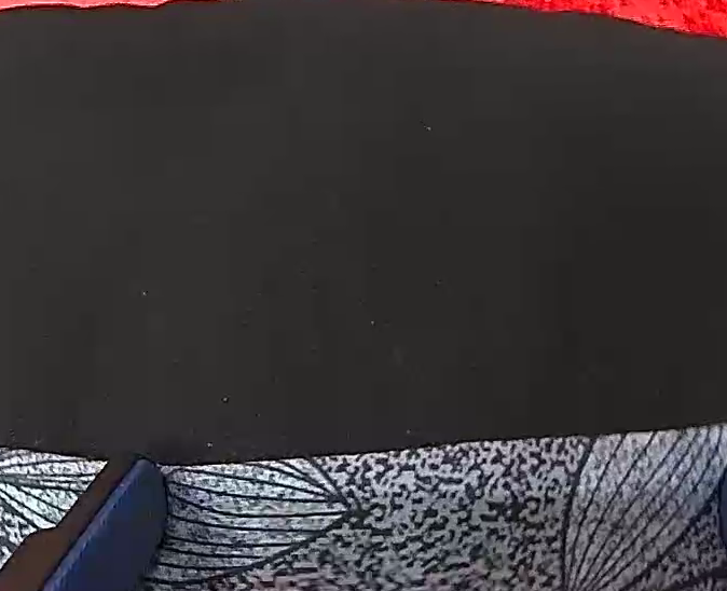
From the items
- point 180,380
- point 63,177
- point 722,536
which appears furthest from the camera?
point 63,177

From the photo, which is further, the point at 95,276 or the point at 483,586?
the point at 95,276

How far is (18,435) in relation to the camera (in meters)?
0.117

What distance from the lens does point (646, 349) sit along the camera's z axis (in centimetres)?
11.6

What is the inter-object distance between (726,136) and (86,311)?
0.472 feet

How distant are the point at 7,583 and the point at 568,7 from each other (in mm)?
207

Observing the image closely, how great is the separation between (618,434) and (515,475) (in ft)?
0.067

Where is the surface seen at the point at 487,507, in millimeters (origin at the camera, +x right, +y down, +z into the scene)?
(20, 36, 106)

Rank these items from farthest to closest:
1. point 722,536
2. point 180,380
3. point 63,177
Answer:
point 63,177 → point 180,380 → point 722,536

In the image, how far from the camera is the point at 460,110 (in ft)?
0.455

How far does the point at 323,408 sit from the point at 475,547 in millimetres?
35

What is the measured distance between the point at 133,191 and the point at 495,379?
0.277 feet

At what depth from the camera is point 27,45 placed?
159mm

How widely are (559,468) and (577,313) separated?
2.9 centimetres

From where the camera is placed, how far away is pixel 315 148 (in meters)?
0.137

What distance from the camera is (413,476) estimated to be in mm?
109

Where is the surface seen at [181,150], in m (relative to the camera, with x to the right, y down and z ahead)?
(-0.040, -0.031, 0.140)

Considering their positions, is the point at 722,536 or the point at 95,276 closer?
the point at 722,536

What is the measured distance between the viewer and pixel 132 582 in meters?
0.096

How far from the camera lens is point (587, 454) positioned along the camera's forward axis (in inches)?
4.28

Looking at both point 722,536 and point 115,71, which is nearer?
point 722,536

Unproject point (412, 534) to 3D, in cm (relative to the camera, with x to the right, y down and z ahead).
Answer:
(0.7, 3.9, 10.5)

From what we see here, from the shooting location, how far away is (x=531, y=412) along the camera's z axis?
11.2cm
